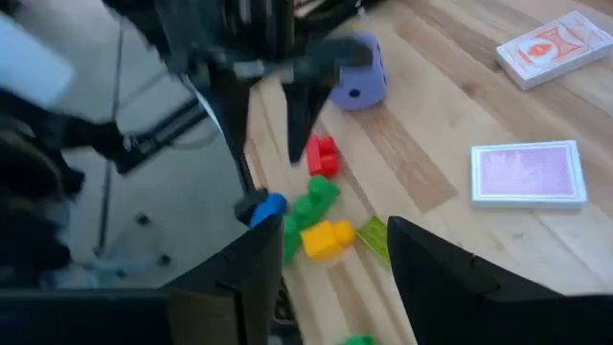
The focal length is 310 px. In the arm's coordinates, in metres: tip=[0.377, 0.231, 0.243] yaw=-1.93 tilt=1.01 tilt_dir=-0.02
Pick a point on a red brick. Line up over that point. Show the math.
Red brick: at (322, 156)
Where the gripper would land: (440, 318)
Error right in the picture ≈ -0.105 m
Error up in the picture ≈ 0.205 m
Picture right, in the arm's axes = (cos(yaw), sin(yaw)) = (cos(-1.93), sin(-1.93)) = (-0.352, -0.936)
Picture up, in the arm's axes = (-sin(yaw), cos(yaw)) = (0.936, -0.352)
Move = error right × picture right + error up × picture up = -0.105 × (-0.352, -0.936) + 0.205 × (0.936, -0.352) = (0.229, 0.026) m
Goal = tip + move = (0.377, 0.231) + (0.229, 0.026) = (0.606, 0.257) m
Distance to move = √(0.229² + 0.026²) = 0.230 m
Lined up to begin with (within 0.02 m)? 0.230 ≥ 0.02, so no
